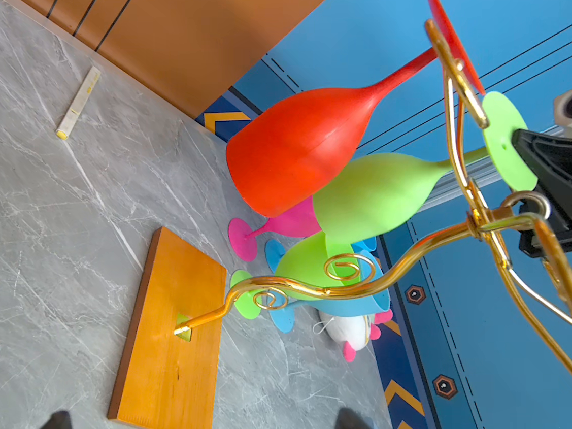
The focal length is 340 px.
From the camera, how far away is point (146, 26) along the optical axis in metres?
0.478

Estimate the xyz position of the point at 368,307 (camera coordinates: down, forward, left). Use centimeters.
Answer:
(12.2, 51.1, -10.8)

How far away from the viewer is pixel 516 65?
707mm

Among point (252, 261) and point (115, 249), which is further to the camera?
point (252, 261)

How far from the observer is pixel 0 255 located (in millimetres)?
258

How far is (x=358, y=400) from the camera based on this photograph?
0.706 metres

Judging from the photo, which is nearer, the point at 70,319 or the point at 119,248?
the point at 70,319

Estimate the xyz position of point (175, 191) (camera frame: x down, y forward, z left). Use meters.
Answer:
(-0.032, 0.488, 0.165)

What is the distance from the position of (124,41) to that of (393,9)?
399mm

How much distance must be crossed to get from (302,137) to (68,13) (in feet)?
1.345

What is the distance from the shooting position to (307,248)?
0.455 meters

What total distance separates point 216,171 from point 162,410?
38.0 centimetres

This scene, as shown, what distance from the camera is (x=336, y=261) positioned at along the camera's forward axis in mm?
469

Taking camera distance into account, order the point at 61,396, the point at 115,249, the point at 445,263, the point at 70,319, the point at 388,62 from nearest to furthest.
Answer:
1. the point at 61,396
2. the point at 70,319
3. the point at 115,249
4. the point at 388,62
5. the point at 445,263

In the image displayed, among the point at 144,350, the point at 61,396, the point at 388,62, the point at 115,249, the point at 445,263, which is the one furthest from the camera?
the point at 445,263

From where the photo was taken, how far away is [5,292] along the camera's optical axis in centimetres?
25.0

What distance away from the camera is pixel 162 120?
52.1cm

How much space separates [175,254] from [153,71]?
0.305m

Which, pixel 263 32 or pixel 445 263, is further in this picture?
pixel 445 263

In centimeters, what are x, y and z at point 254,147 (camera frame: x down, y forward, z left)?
(-5.1, 28.2, 2.8)

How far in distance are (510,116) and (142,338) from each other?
1.218 feet

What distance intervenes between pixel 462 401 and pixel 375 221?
65.1 centimetres

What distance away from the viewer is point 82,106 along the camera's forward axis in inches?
15.34
